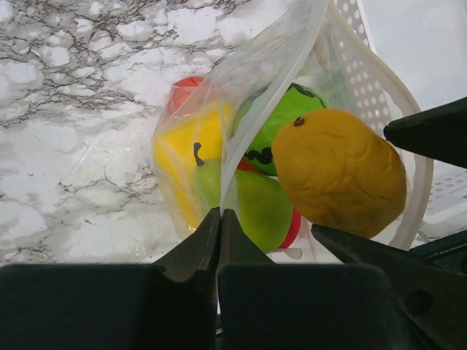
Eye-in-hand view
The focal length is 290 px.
Which direction, right or left as seen in the image, should the yellow fruit at column 341, row 174 be nudged to get it farther from the green pear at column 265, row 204?
A: left
B: right
B
If the yellow fruit at column 341, row 174 were moved halfway toward the green pear, would it then be right of the green pear in the camera's view?
A: no
B: yes
B
Suppose the picture is drawn on a screen starting at its bottom row. Which shows up first, the green fruit at column 299, row 100 or the yellow fruit at column 341, row 174?
A: the green fruit
B: the yellow fruit
B
